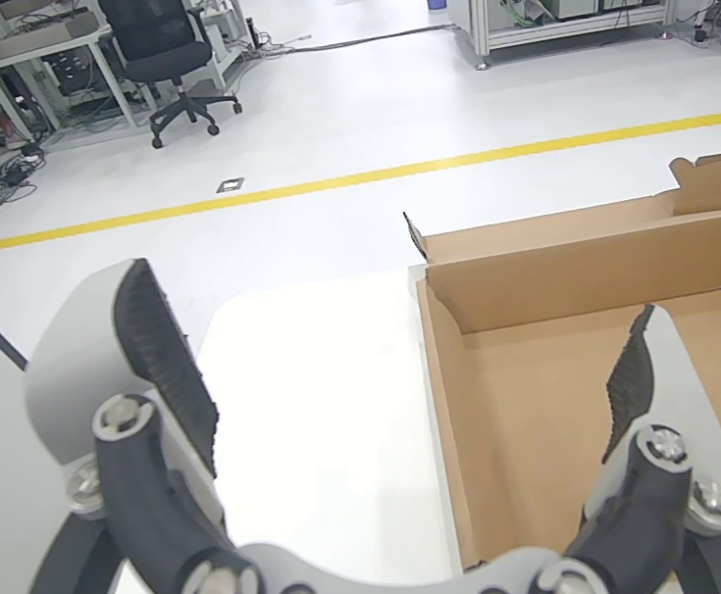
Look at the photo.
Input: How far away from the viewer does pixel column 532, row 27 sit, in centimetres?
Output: 273.1 cm
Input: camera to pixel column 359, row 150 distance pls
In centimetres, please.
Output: 235.6 cm
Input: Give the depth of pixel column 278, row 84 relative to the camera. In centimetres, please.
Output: 339.1 cm
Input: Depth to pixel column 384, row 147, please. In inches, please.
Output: 91.8 in
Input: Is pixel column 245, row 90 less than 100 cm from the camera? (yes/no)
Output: no
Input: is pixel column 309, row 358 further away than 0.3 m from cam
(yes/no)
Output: yes
